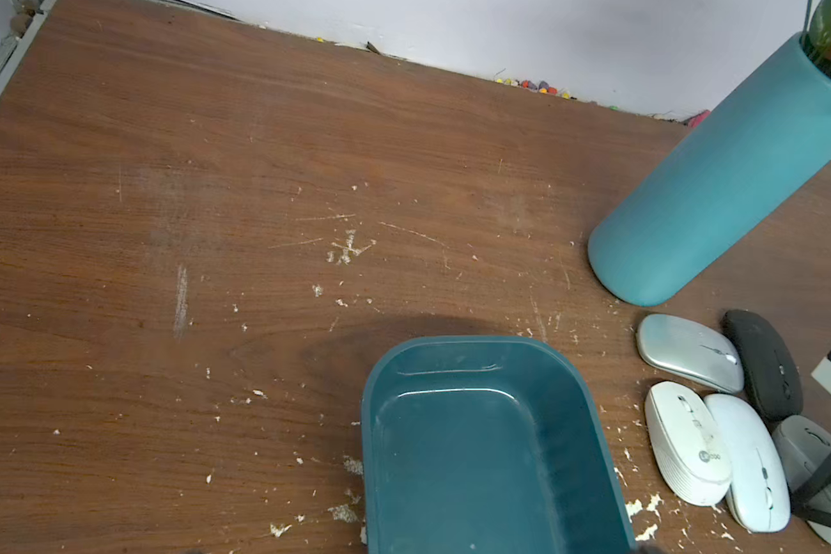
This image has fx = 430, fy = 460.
1. Measured side to side, is the vase larger than 7 in? Yes or no?
No
2. How far is the vase at (786, 118) located from the black mouse at (769, 369)?
About 9.3 in, straight-line.
3. Which is closer to the camera if you compare the black mouse and the vase?
The closer one is the vase.
